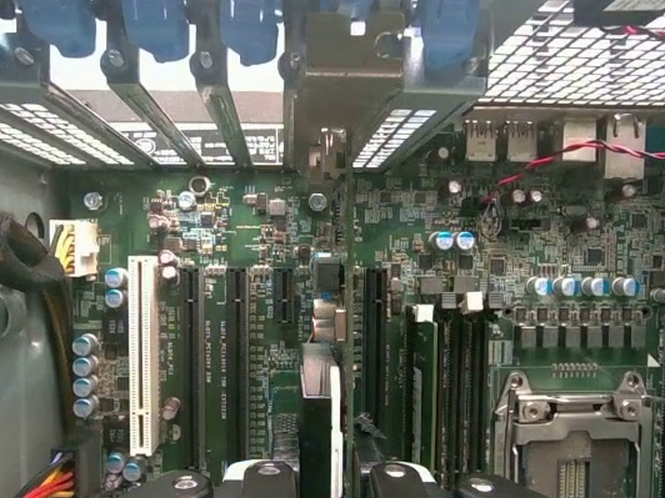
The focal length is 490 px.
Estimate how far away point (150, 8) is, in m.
0.097
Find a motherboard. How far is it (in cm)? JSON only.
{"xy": [509, 302], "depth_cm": 22.6}
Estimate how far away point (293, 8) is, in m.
0.105
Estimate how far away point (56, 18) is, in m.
0.099
